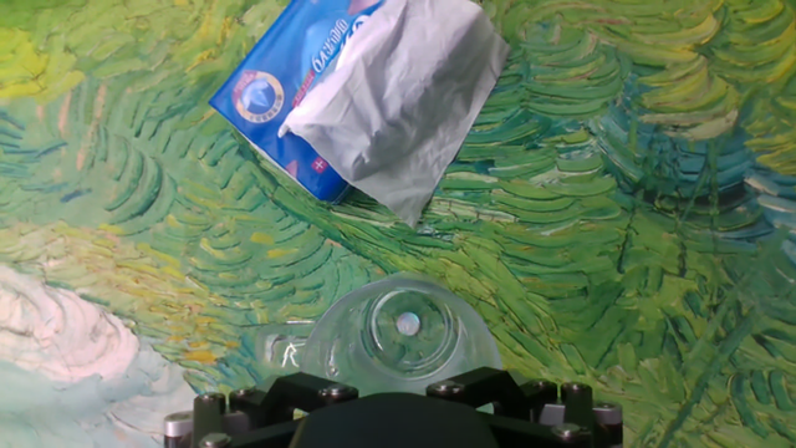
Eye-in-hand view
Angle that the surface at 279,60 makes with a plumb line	82 deg
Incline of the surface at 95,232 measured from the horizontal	0 deg
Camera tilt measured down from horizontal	86 deg
